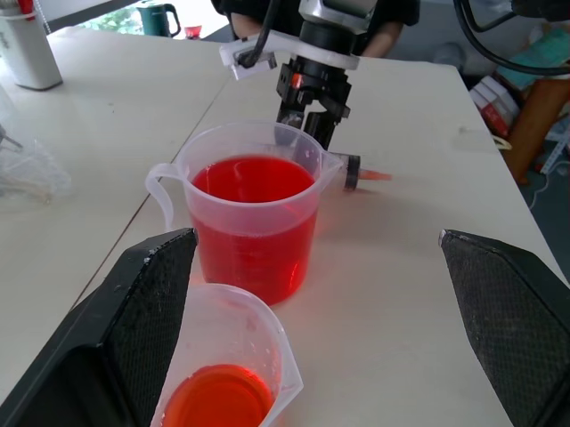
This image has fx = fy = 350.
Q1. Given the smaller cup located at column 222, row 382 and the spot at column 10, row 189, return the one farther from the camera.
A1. the spot at column 10, row 189

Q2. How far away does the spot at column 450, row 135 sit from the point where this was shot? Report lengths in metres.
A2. 0.461 metres

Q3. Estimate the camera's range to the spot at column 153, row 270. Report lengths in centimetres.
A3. 7.1 centimetres

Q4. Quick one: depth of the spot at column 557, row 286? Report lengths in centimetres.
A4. 6.3 centimetres

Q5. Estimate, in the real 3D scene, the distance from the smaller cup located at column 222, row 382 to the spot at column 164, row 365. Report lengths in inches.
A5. 5.5 inches

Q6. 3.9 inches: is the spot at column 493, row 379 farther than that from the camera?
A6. no

